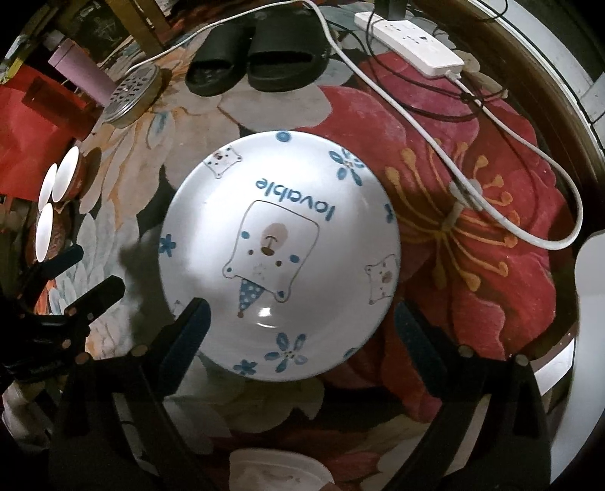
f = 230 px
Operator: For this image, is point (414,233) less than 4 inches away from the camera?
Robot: no
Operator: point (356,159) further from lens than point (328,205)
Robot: no
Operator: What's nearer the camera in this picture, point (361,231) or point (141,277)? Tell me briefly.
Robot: Of point (361,231) and point (141,277), the shallower in depth is point (361,231).
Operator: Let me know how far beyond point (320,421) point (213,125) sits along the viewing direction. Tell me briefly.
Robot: Depth-wise, point (213,125) exceeds point (320,421) by 3.3 inches.
